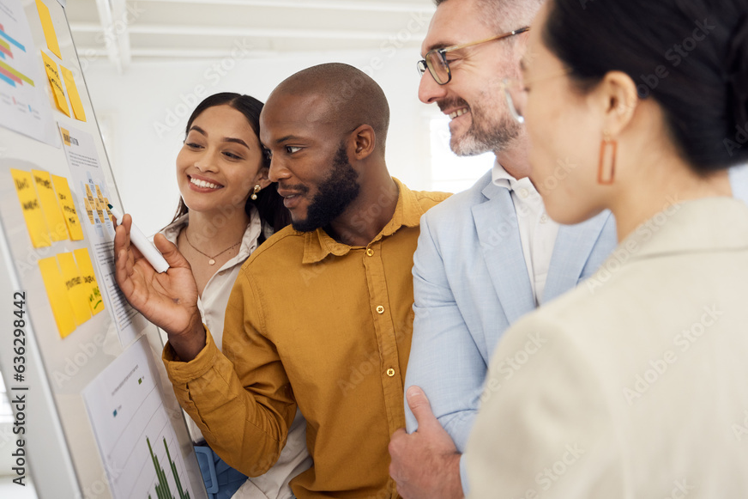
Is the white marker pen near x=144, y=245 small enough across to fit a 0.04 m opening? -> Yes
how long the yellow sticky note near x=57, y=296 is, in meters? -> 0.070 m, roughly.
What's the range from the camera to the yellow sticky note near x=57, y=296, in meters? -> Maybe 0.628 m.
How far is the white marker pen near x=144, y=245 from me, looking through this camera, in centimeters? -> It's about 82.3 cm away.
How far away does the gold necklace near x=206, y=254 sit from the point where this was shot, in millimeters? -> Approximately 1272 mm.
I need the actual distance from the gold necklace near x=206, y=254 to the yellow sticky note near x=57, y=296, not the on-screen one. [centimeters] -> The distance is about 64.7 cm.
